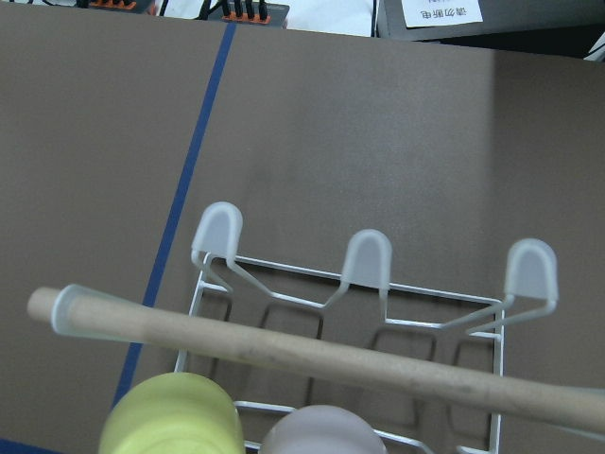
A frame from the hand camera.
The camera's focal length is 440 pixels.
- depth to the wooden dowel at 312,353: 162 mm
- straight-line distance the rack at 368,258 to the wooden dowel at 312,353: 49 mm
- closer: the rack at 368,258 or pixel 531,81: the rack at 368,258
